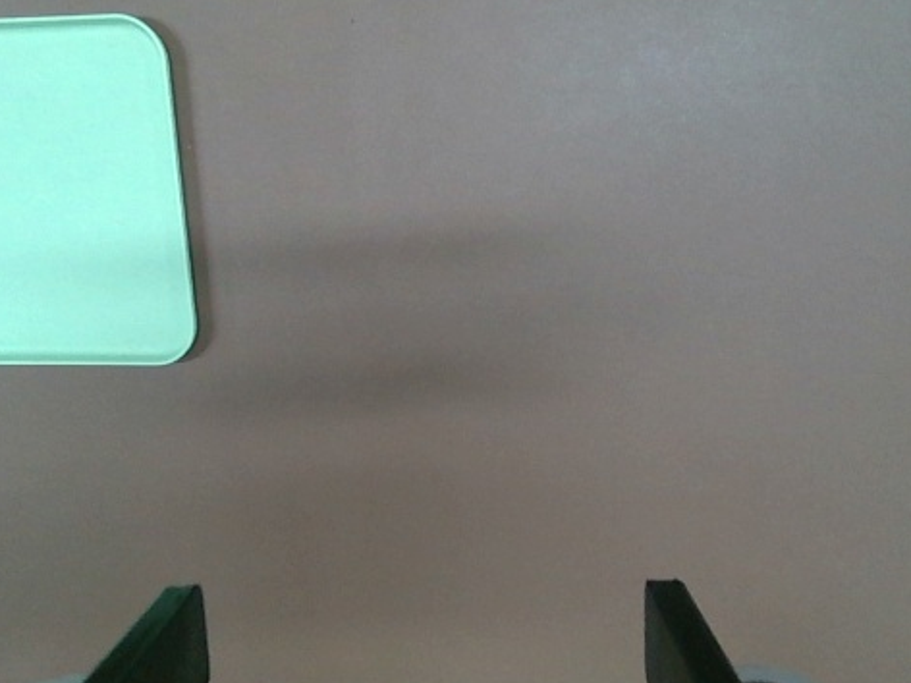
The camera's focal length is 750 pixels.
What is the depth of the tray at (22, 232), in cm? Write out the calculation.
Actual size: about 26.8 cm
Edge pixels: (25, 20), (25, 361)
Size in pixels = 361 - 20 = 341 px
Distance from the camera = focal length * actual size / size in pixels = 750 * 26.8 / 341 = 58.9 cm
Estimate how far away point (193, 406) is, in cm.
61.4
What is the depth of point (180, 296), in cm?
59.0
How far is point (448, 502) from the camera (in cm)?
61.3
